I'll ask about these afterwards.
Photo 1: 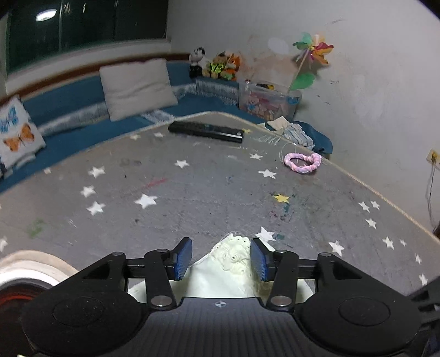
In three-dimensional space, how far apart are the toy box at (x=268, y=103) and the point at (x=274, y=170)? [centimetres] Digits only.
113
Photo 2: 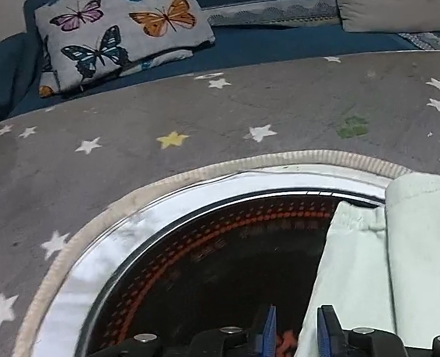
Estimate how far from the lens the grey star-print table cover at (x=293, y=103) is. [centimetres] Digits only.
35
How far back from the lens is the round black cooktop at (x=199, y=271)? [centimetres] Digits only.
22
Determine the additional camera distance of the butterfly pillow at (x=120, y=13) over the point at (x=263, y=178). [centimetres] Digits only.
106
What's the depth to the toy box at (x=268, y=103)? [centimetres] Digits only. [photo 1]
129
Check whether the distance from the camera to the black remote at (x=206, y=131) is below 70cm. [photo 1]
yes
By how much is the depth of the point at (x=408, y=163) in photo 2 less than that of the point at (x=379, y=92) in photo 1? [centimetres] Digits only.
65
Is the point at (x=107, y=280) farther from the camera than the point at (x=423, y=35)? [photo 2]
no
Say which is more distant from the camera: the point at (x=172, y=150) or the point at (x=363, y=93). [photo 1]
point at (x=363, y=93)
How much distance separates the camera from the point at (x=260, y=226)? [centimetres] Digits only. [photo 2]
24
